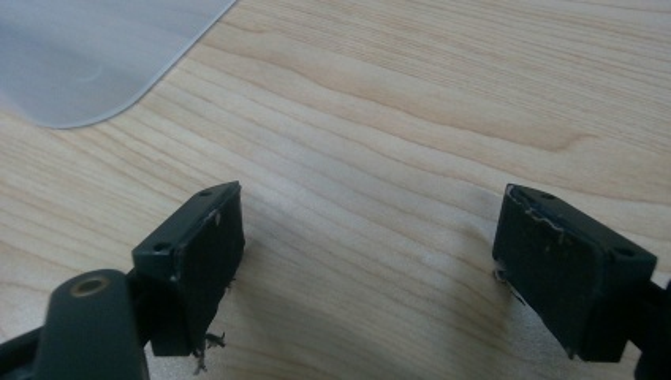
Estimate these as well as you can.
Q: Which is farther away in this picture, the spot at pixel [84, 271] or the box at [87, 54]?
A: box at [87, 54]
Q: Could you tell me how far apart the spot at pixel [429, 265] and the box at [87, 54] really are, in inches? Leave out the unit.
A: 6.3
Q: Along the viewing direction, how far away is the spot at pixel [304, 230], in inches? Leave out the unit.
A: 4.2
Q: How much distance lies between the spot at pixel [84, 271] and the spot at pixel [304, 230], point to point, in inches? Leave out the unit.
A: 2.6
